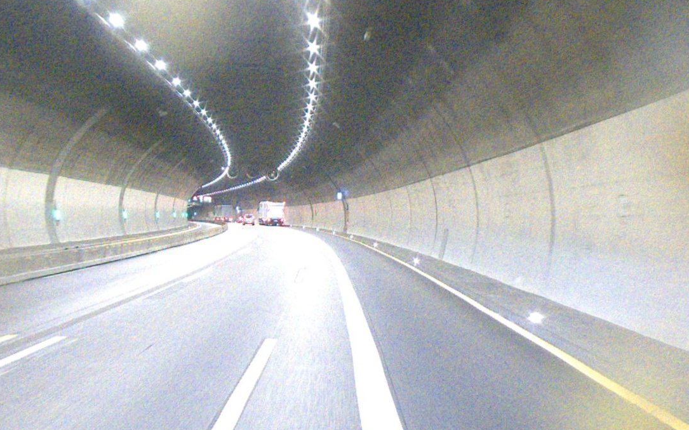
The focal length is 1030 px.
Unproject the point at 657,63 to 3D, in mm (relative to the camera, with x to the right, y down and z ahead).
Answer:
(3920, -1818, 12740)

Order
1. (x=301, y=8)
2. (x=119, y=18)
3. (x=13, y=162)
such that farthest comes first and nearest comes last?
(x=13, y=162)
(x=119, y=18)
(x=301, y=8)

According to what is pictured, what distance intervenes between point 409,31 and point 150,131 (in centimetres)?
3780

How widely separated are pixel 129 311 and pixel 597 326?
7484mm

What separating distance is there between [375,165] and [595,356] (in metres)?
48.6

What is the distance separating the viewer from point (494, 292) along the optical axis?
861 inches

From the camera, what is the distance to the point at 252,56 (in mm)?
43990

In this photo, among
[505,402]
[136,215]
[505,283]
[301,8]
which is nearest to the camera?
[505,402]

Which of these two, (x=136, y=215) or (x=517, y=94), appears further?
(x=136, y=215)

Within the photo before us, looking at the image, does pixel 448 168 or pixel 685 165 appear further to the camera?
pixel 448 168

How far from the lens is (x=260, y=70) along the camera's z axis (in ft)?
158

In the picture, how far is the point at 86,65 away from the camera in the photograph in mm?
37826

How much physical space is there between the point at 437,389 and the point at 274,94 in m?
48.1

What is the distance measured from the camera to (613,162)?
16.1m

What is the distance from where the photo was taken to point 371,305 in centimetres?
1858

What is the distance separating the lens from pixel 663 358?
11.5m

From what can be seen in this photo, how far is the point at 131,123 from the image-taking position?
54.3 meters

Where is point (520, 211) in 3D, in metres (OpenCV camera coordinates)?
(4.20, -0.07, 24.40)

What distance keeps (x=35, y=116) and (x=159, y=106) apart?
616 inches

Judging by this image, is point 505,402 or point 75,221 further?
point 75,221

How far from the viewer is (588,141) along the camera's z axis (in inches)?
673

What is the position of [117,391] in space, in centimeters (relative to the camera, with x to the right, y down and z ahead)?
(-199, 148, 906)

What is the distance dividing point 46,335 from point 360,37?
19.2 m
